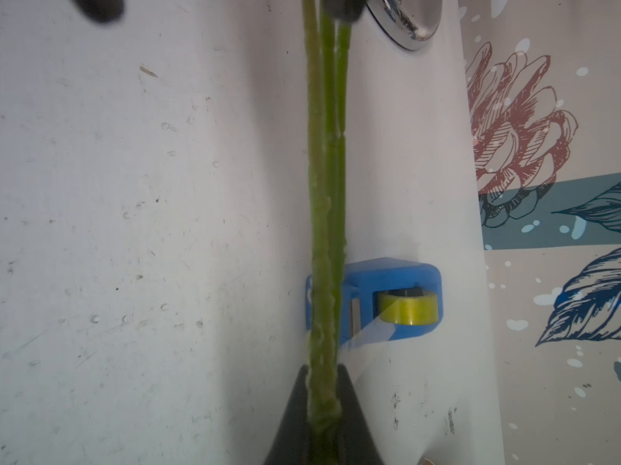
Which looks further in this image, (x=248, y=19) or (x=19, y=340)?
(x=248, y=19)

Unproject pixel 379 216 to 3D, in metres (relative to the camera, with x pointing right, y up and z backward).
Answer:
(0.069, 0.015, -0.256)

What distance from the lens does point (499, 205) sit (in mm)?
405

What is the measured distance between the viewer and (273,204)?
0.625 ft

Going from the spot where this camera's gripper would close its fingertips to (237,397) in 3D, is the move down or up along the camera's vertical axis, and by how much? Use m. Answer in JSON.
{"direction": "down", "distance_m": 0.049}

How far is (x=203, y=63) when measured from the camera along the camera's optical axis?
0.167 metres

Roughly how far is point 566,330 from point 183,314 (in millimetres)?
494

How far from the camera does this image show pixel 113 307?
0.137 m

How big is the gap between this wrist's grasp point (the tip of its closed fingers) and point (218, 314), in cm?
9.4

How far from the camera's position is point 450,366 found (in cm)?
32.1

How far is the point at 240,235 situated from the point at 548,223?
0.434 meters

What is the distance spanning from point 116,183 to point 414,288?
0.206m

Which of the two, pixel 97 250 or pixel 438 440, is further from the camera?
pixel 438 440

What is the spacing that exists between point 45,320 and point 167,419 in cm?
7.6

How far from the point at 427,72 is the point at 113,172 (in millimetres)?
349

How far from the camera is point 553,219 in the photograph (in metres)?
0.356

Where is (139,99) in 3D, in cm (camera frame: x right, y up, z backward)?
(-9.4, 6.8, -14.7)

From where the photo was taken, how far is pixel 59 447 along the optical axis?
0.409ft

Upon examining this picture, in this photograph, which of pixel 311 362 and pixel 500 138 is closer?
pixel 311 362

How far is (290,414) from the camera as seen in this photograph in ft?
0.233

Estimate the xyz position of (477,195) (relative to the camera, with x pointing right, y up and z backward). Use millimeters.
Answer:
(258, 53, -389)

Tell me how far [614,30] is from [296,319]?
1.589ft

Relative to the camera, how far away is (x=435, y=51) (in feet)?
1.099

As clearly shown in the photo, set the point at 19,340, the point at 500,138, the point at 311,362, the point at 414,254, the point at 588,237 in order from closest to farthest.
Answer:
1. the point at 311,362
2. the point at 19,340
3. the point at 414,254
4. the point at 588,237
5. the point at 500,138

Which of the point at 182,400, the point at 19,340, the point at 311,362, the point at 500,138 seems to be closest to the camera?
the point at 311,362

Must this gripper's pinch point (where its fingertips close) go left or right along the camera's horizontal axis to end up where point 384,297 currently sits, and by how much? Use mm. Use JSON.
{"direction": "right", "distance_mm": 52}

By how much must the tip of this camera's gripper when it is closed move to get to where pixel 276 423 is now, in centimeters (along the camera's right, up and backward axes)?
(-2.8, -7.5, -8.9)
